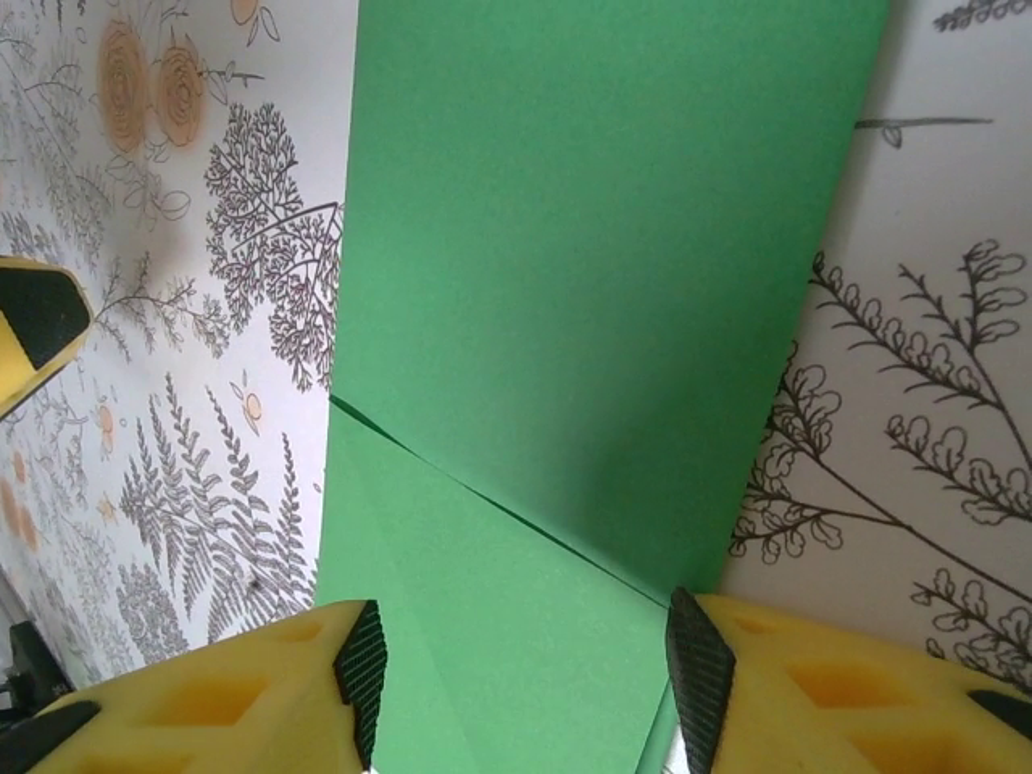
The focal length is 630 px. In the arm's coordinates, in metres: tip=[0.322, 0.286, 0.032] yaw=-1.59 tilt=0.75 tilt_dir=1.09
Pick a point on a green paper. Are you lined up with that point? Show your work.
Green paper: at (592, 184)
Going straight down, the gripper lands at: (596, 583)
Offset right in the image ≈ 0.001 m
Offset up in the image ≈ 0.066 m
Image right, in the arm's axes = (cos(yaw), sin(yaw)) = (cos(-1.59), sin(-1.59)) = (-0.019, -1.000)
Image up, in the arm's axes = (-sin(yaw), cos(yaw)) = (1.000, -0.019)
Move = offset right × image right + offset up × image up = 0.001 × (-0.019, -1.000) + 0.066 × (1.000, -0.019) = (0.066, -0.002) m
New position = tip + move = (0.322, 0.286) + (0.066, -0.002) = (0.388, 0.284) m
Distance to move = √(0.066² + (-0.002)²) = 0.066 m
Lined up (within 0.02 m)? 0.066 ≥ 0.02, so no
